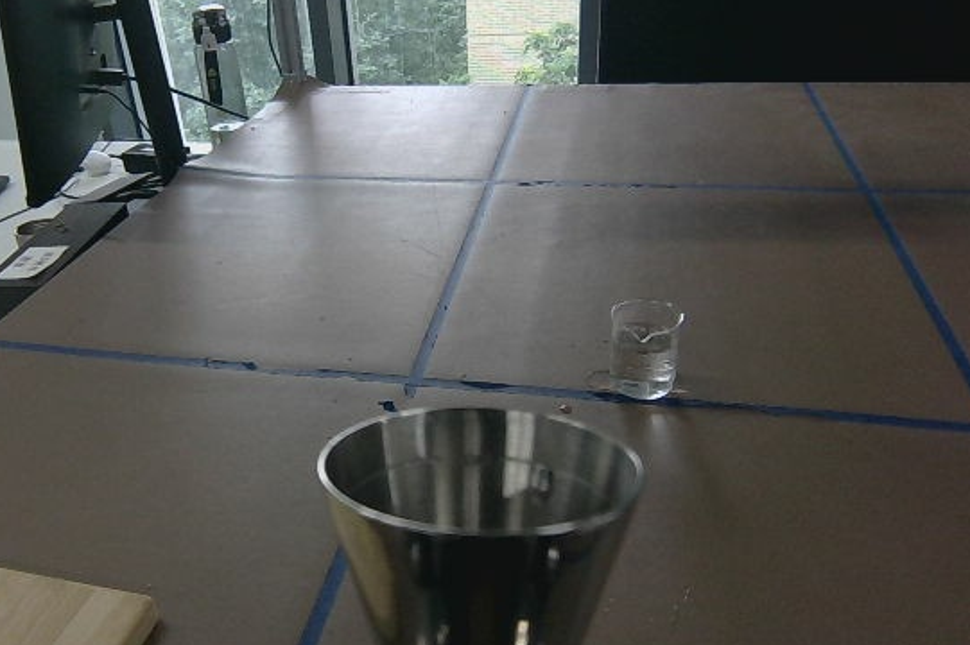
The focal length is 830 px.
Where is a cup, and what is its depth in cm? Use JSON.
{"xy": [646, 375], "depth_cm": 59.1}
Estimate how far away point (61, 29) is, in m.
0.974
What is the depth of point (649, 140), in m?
1.034
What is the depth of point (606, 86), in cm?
123.8
